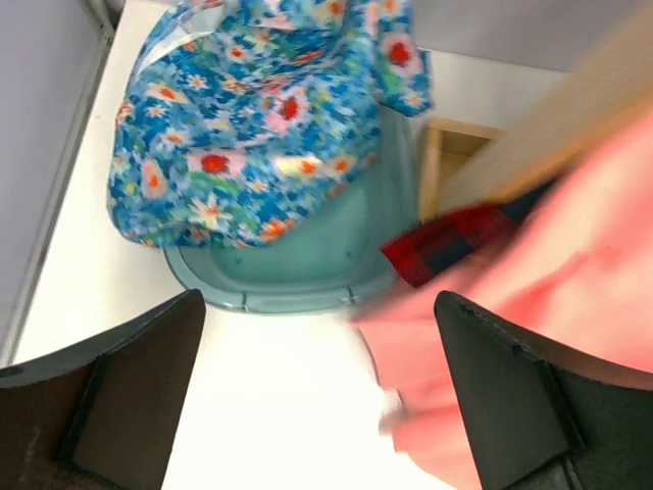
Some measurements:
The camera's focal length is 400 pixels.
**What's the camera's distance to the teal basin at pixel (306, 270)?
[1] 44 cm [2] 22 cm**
1

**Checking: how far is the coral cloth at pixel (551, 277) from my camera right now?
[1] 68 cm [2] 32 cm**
2

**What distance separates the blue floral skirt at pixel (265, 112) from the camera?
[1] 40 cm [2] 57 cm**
1

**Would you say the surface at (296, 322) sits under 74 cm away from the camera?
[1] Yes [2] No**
1

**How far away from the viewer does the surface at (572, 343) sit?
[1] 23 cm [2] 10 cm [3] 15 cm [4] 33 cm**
4

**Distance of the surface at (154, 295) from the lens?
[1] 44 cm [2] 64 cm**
1

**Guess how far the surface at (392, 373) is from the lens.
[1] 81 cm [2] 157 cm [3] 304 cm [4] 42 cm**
4

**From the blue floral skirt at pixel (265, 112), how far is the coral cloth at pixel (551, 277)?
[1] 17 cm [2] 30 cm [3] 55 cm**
2

